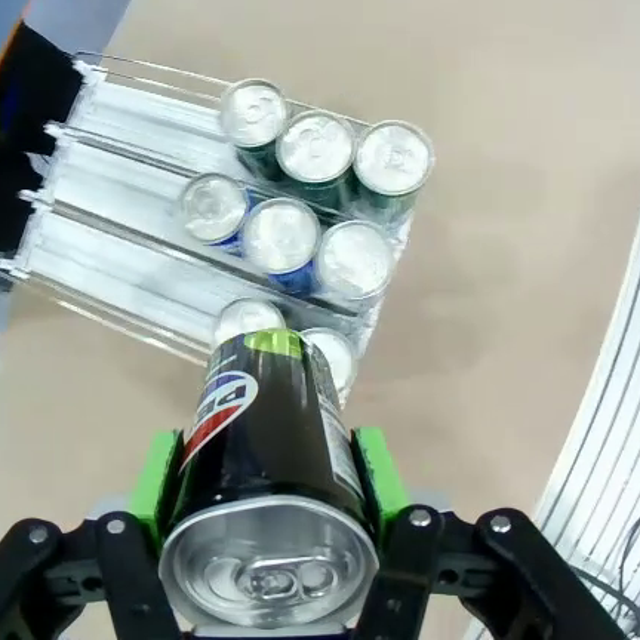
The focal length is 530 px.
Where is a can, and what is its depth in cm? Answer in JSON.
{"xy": [254, 107], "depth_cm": 36.3}
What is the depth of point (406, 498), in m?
0.115
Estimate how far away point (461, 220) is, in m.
0.470
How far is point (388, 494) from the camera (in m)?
0.116
